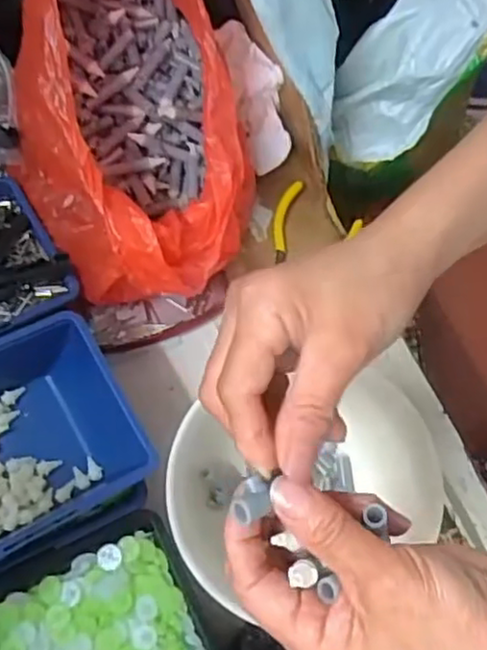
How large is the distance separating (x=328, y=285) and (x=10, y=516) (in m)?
0.288

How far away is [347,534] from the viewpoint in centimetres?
25.0

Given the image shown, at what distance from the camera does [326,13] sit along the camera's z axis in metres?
0.504

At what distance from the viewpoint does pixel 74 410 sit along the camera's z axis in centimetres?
47.6

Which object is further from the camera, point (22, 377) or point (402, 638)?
point (22, 377)

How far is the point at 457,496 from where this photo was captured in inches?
19.79

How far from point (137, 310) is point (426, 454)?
0.246 metres

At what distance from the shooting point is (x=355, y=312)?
25.5cm

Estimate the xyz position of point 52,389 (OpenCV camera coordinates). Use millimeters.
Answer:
(-132, 45, 478)

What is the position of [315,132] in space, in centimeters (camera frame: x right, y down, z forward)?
(5.8, -15.5, 54.9)

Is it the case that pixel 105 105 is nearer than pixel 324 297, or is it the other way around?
pixel 324 297

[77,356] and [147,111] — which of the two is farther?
[147,111]

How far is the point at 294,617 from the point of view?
9.82 inches

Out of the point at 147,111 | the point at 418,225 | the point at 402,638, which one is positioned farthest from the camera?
the point at 147,111

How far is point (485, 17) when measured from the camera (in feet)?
1.815

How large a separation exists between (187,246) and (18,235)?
13.9 cm

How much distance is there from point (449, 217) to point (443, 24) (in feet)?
1.156

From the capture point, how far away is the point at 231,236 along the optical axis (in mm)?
520

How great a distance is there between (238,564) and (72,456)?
23.6cm

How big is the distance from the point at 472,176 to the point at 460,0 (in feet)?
1.129

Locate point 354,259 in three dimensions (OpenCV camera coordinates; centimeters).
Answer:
(4.4, -2.6, 26.5)

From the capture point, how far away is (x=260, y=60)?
1.818ft

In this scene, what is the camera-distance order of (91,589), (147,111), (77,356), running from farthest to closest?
(147,111)
(77,356)
(91,589)
